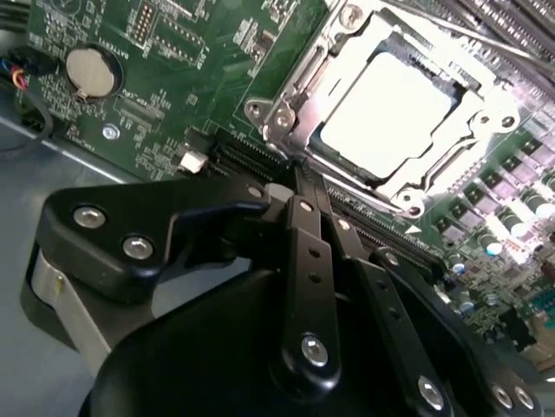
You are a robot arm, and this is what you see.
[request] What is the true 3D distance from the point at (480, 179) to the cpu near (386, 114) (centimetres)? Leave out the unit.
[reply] 6.2
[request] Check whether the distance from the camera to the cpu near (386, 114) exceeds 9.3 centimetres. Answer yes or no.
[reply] yes
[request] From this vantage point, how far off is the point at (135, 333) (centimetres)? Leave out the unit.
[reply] 6.0
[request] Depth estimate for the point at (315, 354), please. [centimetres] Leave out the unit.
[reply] 6.2
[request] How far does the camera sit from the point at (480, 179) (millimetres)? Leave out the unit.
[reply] 164
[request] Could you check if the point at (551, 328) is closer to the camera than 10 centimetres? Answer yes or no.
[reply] no
